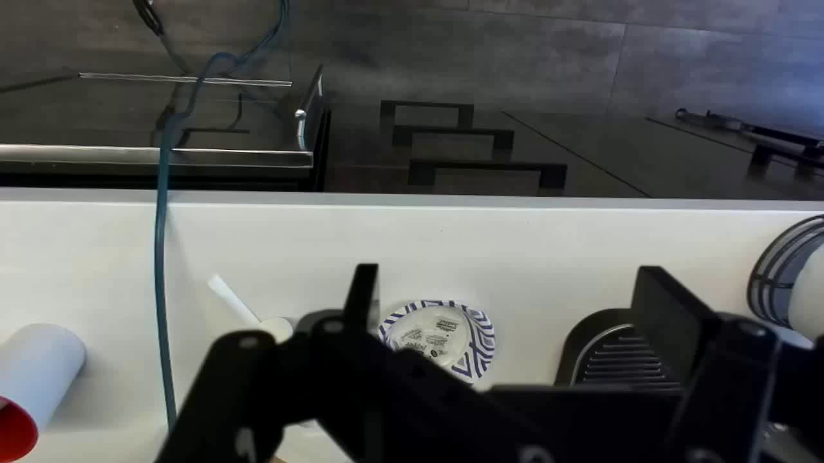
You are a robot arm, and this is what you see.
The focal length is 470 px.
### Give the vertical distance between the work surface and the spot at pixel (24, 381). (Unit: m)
0.074

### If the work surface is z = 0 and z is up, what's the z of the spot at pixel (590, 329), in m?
0.018

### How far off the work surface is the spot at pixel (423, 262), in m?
0.000

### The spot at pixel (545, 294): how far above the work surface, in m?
0.000

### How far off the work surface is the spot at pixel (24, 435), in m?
0.097

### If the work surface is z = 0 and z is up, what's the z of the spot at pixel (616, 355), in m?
0.036

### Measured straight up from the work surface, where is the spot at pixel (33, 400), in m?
0.089

